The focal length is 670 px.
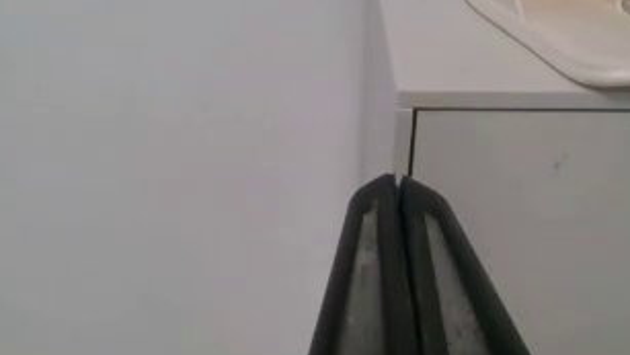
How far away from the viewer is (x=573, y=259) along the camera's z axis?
13.70 inches

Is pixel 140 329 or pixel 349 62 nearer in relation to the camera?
pixel 349 62

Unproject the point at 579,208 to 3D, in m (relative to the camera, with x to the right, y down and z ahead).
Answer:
(0.133, 0.016, 0.331)

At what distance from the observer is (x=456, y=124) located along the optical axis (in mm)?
304

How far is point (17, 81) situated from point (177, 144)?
0.446 feet

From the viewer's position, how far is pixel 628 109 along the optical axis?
0.305 metres

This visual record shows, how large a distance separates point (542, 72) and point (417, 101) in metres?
0.067

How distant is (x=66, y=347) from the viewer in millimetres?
714

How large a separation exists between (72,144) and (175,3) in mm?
158

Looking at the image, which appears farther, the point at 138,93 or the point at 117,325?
the point at 117,325

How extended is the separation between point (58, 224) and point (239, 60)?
0.784 feet

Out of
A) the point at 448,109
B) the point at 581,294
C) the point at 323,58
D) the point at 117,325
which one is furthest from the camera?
the point at 117,325

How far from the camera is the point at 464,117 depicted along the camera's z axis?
30.3 centimetres

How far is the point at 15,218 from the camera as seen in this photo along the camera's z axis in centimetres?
62.6

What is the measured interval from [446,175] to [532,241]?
0.065 m

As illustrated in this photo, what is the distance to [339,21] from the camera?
533mm

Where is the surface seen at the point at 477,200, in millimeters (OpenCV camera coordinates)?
(79, 11, 325)

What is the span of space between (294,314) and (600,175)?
0.426 m

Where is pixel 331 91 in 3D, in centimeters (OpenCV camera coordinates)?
(1.4, -7.0, 56.0)

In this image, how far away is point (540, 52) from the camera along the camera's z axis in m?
0.330

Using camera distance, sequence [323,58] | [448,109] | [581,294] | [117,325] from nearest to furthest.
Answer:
[448,109], [581,294], [323,58], [117,325]

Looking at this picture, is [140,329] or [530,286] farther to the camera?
[140,329]

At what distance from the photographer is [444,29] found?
0.365 metres
